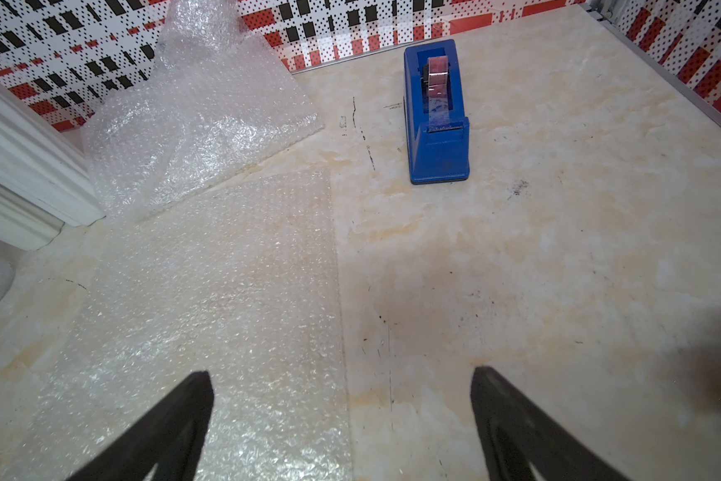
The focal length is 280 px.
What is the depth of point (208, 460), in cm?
22.5
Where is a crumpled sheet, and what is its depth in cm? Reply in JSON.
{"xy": [195, 119], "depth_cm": 35.9}
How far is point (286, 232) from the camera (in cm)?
32.4
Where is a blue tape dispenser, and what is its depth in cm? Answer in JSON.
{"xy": [438, 114], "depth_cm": 28.7}
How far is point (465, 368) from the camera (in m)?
0.222
